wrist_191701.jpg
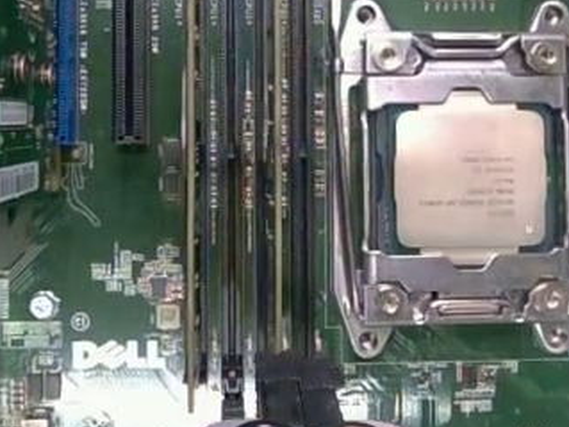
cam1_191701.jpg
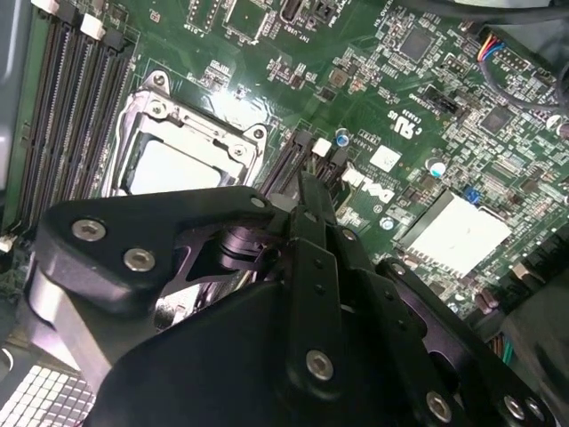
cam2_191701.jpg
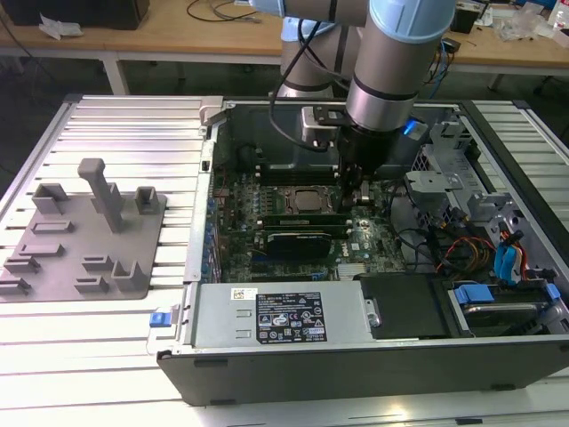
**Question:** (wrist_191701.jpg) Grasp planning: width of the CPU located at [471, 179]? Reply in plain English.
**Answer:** Best guess: 1.7 inches.

